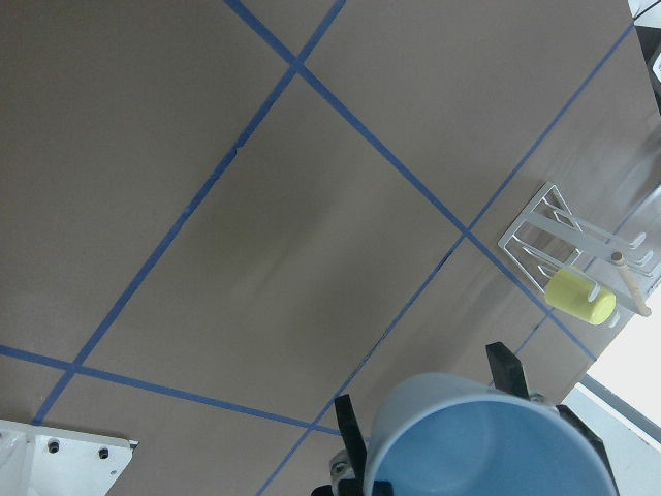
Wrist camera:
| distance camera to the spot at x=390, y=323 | 75.4 centimetres |
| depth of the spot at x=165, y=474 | 65.6 centimetres |
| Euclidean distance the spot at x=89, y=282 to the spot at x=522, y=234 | 66.7 centimetres |
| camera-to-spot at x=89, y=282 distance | 47.6 centimetres |
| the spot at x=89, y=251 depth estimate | 46.2 centimetres |
